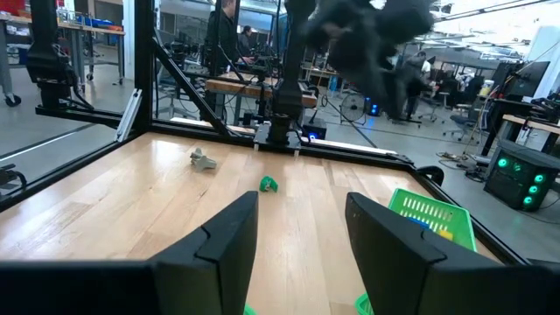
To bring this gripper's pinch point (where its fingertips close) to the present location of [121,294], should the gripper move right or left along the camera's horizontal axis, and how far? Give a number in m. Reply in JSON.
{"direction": "left", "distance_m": 0.030}

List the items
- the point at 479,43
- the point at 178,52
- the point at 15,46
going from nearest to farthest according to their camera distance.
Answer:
the point at 178,52 → the point at 15,46 → the point at 479,43

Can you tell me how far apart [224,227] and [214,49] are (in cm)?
219.4

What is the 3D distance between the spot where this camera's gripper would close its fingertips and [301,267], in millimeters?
272

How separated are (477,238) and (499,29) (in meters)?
5.441

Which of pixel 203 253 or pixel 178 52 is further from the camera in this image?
pixel 178 52

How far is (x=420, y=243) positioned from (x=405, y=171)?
76.3 cm

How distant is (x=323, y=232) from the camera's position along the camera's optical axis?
0.435m

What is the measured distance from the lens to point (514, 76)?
129.67 inches

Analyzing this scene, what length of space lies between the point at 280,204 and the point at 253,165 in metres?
0.167

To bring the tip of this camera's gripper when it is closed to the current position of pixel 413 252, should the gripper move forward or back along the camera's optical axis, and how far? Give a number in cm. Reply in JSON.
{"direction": "back", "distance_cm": 4.6}

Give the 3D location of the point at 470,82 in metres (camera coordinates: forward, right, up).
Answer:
(4.724, 3.218, 1.252)

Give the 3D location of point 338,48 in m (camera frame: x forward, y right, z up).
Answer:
(0.334, 0.070, 0.128)

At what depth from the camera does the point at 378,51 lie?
322 mm

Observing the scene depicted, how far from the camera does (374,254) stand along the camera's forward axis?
0.268 ft

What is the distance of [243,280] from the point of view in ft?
0.274

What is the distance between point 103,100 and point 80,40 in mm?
1383

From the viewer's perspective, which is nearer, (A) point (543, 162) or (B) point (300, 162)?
(B) point (300, 162)

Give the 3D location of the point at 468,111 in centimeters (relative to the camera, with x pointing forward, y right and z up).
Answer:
(464.0, 313.0, 75.3)

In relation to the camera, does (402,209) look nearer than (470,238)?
No

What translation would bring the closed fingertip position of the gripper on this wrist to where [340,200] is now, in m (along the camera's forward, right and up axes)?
(0.434, 0.108, -0.065)

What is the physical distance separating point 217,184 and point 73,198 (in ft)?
0.727

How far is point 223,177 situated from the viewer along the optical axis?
562 millimetres

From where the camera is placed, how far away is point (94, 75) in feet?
14.924

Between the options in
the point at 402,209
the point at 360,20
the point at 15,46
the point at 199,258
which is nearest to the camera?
the point at 199,258

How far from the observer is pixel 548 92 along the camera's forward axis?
3.126m

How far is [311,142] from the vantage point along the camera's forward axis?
2.662ft
